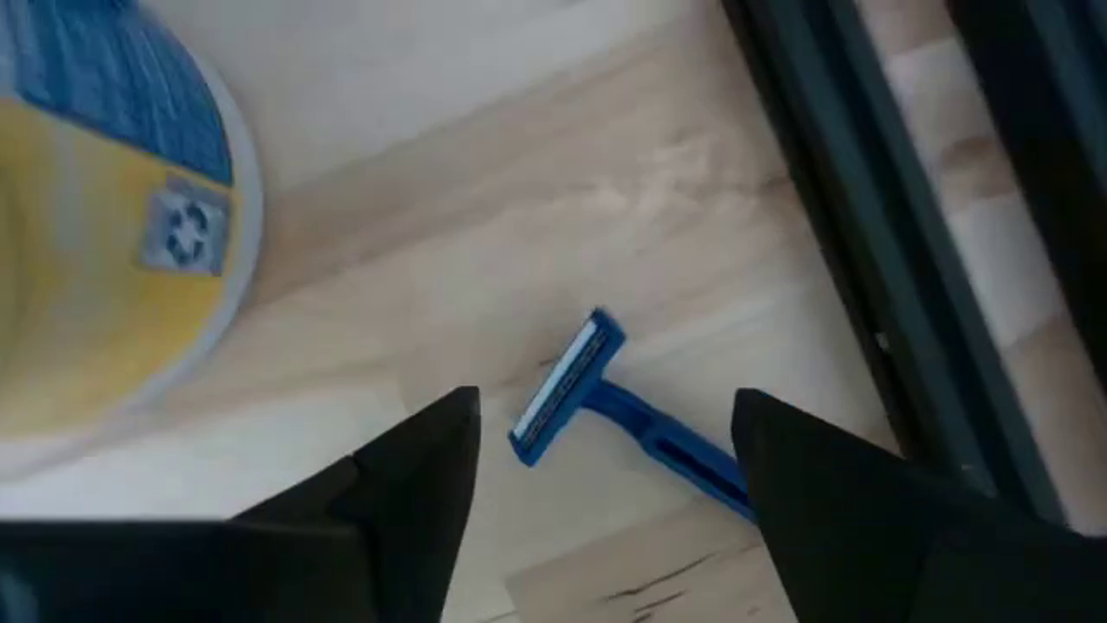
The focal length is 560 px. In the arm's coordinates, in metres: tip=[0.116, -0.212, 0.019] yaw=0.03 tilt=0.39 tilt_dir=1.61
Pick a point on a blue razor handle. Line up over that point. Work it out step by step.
Blue razor handle: at (675, 443)
Where the gripper would land: (597, 394)
Error right in the image ≈ 0.020 m
Error up in the image ≈ -0.012 m
Image right, in the arm's axes = (cos(yaw), sin(yaw)) = (cos(0.03), sin(0.03)) = (1.000, 0.030)
Image up, in the arm's axes = (-sin(yaw), cos(yaw)) = (-0.030, 1.000)
Move = error right · image right + error up · image up = 0.020 · (1.000, 0.030) + (-0.012) · (-0.030, 1.000) = (0.020, -0.011) m
Goal = tip + move = (0.116, -0.212) + (0.020, -0.011) = (0.136, -0.223) m
Distance to move = √(0.020² + (-0.011)²) = 0.023 m
Lined up before moving (within 0.02 m)? 0.023 ≥ 0.02, so no
